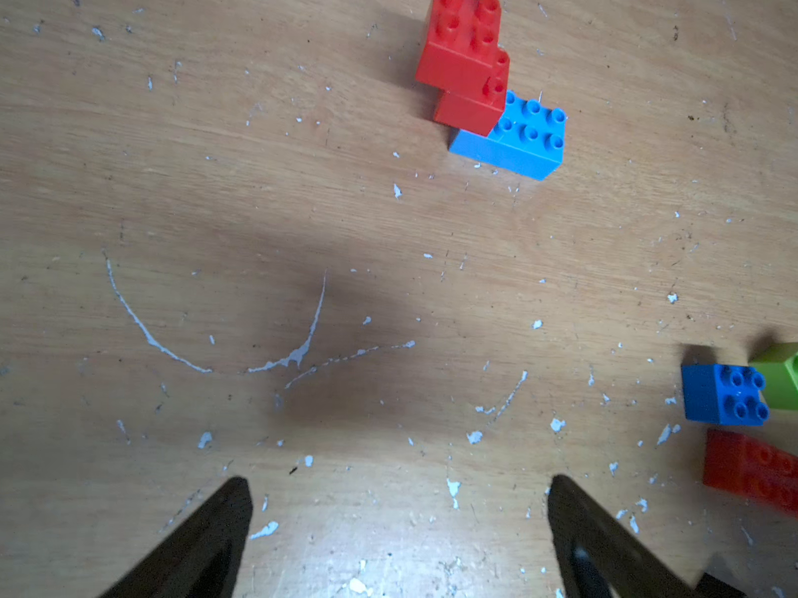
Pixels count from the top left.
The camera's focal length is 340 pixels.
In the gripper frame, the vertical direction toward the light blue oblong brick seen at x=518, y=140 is up.
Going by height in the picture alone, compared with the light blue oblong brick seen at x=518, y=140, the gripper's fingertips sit lower.
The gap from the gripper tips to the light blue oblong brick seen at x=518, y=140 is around 18.1 cm.
